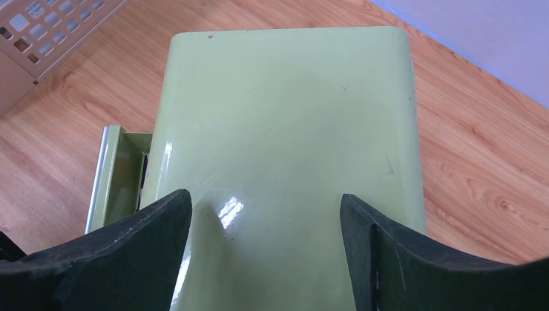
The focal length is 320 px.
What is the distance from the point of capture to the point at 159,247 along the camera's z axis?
4.38 inches

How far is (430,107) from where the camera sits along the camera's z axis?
394 millimetres

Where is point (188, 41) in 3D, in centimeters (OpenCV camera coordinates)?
(-5.2, -6.9, 19.4)

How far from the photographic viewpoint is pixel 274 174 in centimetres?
16.2

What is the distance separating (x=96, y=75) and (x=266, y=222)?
1.115ft

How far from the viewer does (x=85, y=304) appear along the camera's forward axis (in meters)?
0.070

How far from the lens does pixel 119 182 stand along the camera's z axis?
28.2 cm

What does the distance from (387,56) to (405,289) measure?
13.7 centimetres

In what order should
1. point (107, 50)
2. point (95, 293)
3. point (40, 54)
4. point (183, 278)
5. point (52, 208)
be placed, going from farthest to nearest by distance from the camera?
point (107, 50)
point (40, 54)
point (52, 208)
point (183, 278)
point (95, 293)

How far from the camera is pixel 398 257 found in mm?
77

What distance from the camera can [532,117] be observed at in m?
0.396

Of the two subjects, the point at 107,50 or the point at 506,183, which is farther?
the point at 107,50

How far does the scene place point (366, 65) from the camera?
0.174 metres

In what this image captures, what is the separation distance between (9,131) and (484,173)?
54.9 centimetres

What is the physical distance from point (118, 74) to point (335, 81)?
316mm

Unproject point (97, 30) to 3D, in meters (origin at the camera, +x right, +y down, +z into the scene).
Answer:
(-0.225, -0.159, 0.406)

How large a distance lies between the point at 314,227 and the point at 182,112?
0.096 m

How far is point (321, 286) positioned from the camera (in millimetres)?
143

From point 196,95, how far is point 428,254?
146 mm

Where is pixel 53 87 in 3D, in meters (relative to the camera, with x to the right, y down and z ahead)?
(-0.263, -0.080, 0.379)

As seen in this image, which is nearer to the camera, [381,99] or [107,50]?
[381,99]

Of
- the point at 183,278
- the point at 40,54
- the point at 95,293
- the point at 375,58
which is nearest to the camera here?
the point at 95,293

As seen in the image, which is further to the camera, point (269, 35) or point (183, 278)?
point (269, 35)
